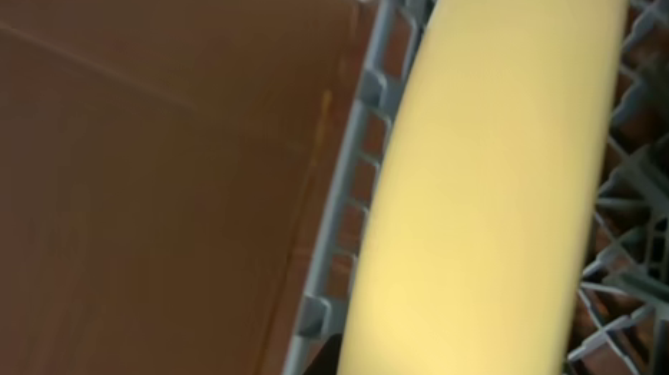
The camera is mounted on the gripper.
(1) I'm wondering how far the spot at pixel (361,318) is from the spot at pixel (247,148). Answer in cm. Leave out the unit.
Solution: 49.0
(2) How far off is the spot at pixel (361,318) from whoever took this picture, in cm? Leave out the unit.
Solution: 6.2
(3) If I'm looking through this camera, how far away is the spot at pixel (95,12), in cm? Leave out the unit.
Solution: 44.7
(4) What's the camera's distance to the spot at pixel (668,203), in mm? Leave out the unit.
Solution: 249
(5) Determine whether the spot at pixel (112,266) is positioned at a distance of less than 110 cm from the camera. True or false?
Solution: True
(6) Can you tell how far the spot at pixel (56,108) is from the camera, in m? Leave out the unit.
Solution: 0.432
